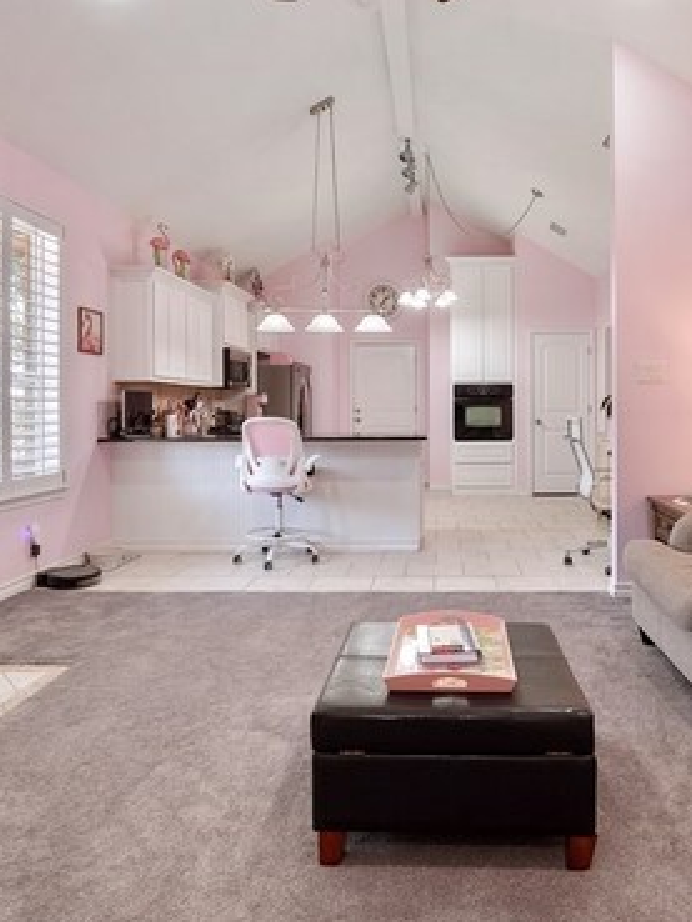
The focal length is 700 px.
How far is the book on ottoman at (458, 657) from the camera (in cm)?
176.0
